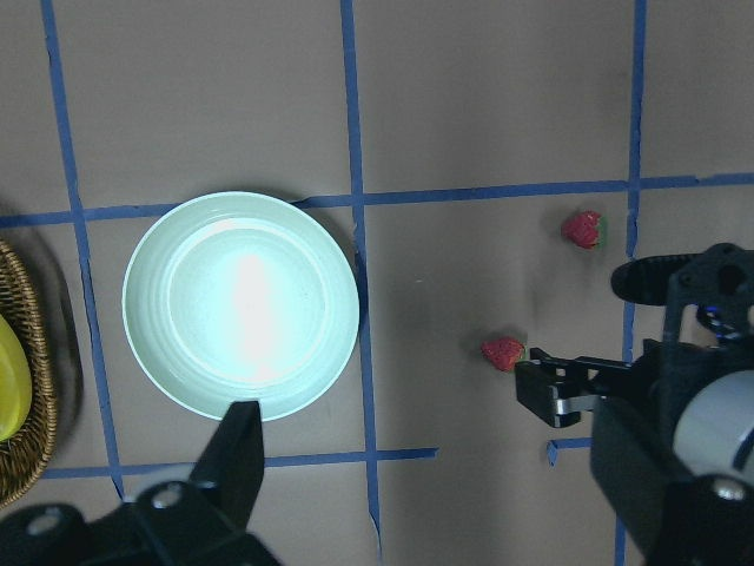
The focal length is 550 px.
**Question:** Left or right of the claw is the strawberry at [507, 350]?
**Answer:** With respect to the fingers, the strawberry at [507, 350] is located on the right.

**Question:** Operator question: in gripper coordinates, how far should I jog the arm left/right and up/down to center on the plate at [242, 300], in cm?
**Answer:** To center the plate at [242, 300] on the tool axis, the gripper moves 14.4 cm left and 4.4 cm down.

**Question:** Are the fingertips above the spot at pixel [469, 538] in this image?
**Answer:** Yes.

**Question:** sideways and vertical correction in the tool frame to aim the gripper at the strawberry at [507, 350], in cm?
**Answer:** The sideways and vertical offset from the gripper's axis to the strawberry at [507, 350] is 8.5 cm right and 8.6 cm down.

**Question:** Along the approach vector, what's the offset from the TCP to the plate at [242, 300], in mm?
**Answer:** The approach-axis offset between the TCP and the plate at [242, 300] is 313 mm.

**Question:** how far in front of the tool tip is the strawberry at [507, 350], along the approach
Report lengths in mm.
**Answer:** The fingertips would draw even with the strawberry at [507, 350] after a forward move of 307 mm.

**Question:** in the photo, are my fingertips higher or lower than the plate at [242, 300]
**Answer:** The fingertips are lower in the photo.

